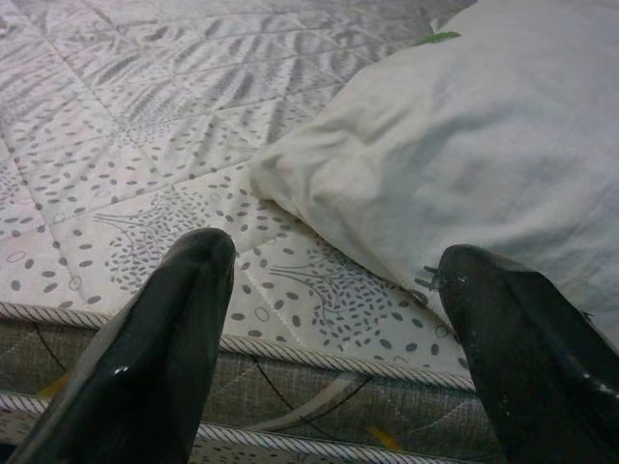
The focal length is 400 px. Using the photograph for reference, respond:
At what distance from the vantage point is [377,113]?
0.897 feet

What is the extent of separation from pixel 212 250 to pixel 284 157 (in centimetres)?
21.3

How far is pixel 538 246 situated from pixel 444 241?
52 millimetres

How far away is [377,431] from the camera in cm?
26.0

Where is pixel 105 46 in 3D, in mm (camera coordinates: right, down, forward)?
(-286, -256, 533)

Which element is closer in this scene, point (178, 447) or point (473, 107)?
point (178, 447)

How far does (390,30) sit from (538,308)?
2.565 ft

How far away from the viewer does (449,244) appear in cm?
24.4

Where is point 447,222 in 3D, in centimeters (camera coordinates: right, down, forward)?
(8.2, -0.6, 24.4)

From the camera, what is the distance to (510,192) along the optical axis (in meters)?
0.22

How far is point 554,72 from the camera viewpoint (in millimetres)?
243

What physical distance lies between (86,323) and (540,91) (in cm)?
31.2

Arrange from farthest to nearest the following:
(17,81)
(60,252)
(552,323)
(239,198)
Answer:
(17,81)
(239,198)
(60,252)
(552,323)

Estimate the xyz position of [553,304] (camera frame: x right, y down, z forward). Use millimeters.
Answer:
(41, 12, 68)

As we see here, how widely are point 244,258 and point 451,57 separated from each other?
0.683ft

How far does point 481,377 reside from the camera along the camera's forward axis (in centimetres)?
8.4

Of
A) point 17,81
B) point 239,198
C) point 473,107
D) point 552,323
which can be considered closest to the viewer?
point 552,323

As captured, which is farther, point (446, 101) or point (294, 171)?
point (294, 171)

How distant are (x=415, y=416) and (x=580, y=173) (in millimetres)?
173

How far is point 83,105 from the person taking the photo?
42.0 centimetres

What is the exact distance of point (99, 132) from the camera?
387 mm

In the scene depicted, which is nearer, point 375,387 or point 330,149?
point 375,387

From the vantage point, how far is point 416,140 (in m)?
0.25
